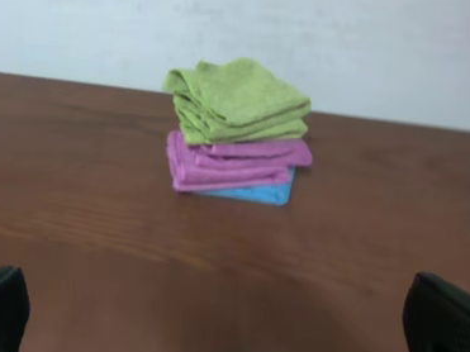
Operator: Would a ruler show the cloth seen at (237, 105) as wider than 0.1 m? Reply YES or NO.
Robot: YES.
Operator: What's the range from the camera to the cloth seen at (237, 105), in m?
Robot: Depth: 0.507 m.
